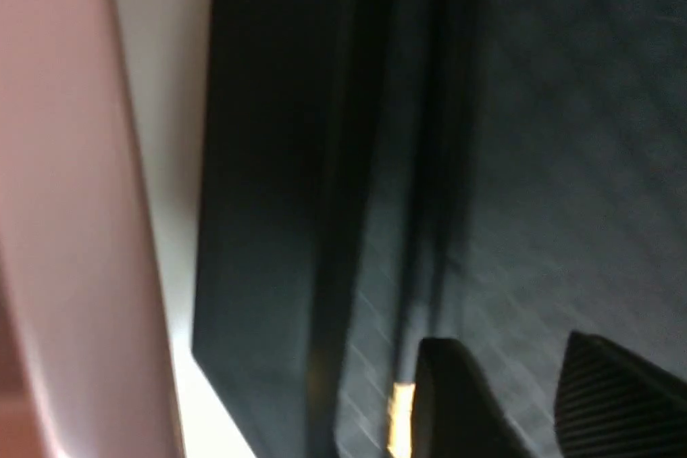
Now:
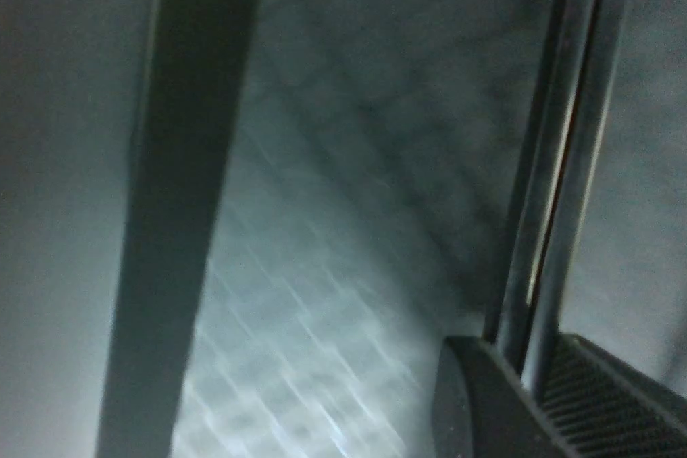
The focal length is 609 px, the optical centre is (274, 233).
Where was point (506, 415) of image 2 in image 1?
on the gripper
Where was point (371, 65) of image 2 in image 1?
out of view
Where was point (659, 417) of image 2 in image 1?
on the gripper
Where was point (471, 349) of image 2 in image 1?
on the gripper
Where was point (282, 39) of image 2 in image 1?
out of view
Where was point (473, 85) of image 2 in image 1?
out of view
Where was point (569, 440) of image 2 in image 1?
on the gripper
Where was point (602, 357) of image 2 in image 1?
on the gripper
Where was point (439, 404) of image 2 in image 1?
on the gripper
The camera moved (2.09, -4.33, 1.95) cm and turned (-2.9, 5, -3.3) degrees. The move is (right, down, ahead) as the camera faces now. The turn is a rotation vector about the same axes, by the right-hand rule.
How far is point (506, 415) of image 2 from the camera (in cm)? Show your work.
Match in image 1: it moves with the camera, so can't triangulate
Depth ~ 8.6 cm
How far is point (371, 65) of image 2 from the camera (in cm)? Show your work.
Match in image 1: out of view, so can't triangulate
Depth ~ 11.5 cm
